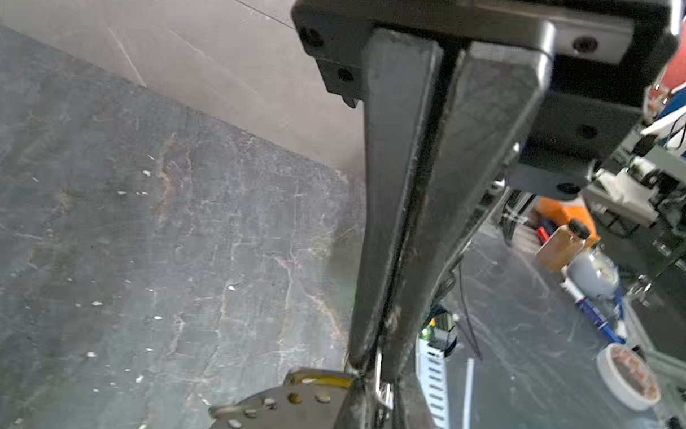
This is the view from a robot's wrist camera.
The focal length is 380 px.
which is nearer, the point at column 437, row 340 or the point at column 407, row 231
Pretty sure it's the point at column 407, row 231.
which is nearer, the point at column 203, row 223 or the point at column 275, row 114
Pretty sure it's the point at column 203, row 223.
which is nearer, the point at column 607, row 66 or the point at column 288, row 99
Pretty sure it's the point at column 607, row 66.
